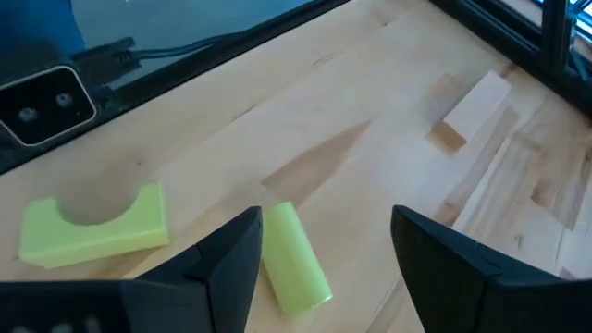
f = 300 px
Query: Which side is the tan block @ (474, 110) on compared to the light green arch in the image, right or left?
Result: right
Query: To place the light green cylinder at the tan block @ (474, 110), which direction across the image would it travel, left or right?
Result: right
Query: In the image, should the light green cylinder move up or down to reach the tan block @ (474, 110)?
Result: up
Query: Image-space vertical direction needed to move the tan block @ (474, 110) onto the light green arch: up or down?
Result: down
Query: Seen from the camera, does the tan block @ (474, 110) appear farther or closer than the light green arch?
Result: farther
Query: When the light green cylinder is moved over to the tan block @ (474, 110), does it end up farther from the camera or closer to it?
Result: farther
